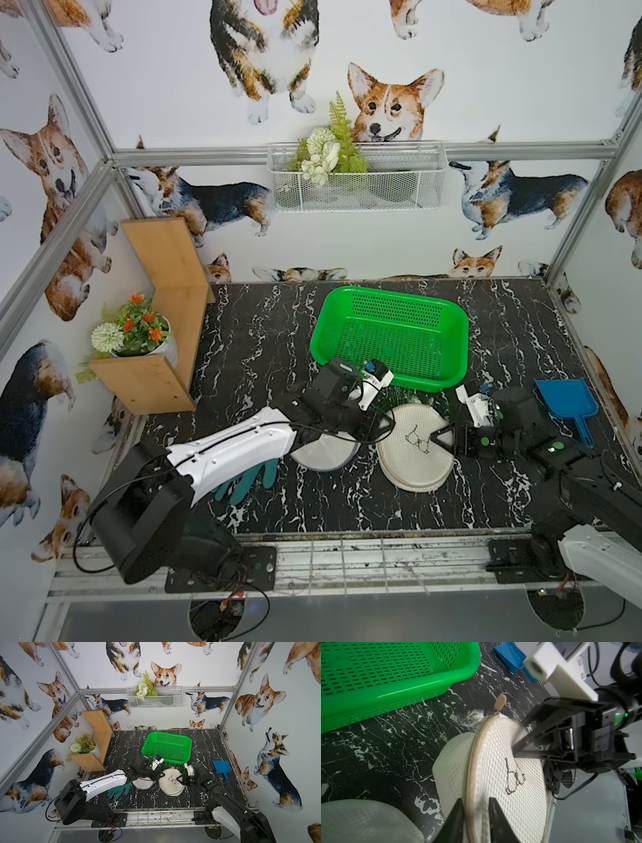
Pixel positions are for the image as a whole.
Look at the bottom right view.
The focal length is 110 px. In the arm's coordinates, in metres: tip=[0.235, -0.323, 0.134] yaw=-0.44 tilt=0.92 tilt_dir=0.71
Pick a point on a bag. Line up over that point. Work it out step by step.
Bag: at (503, 772)
Going straight down, the gripper lands at: (478, 803)
Error right in the image ~ 0.034 m
Error up in the image ~ 0.026 m
Image right, in the arm's axes = (cos(yaw), sin(yaw)) = (cos(-0.44), sin(-0.44)) = (0.905, -0.426)
Image up, in the arm's axes = (-sin(yaw), cos(yaw)) = (0.426, 0.905)
Move = error right * image right + error up * image up = 0.034 * (0.905, -0.426) + 0.026 * (0.426, 0.905) = (0.042, 0.009) m
New position = tip + move = (0.235, -0.323) + (0.042, 0.009) = (0.277, -0.314) m
Distance to move = sqrt(0.042**2 + 0.009**2) = 0.043 m
Lined up before the move (within 0.02 m)? 0.043 >= 0.02, so no
